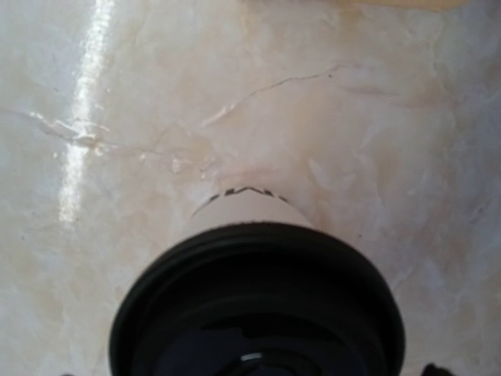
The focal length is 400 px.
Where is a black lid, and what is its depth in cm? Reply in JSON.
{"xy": [263, 299], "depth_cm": 8.7}
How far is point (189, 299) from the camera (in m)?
0.092
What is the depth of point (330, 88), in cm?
20.1
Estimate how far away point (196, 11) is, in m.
0.189
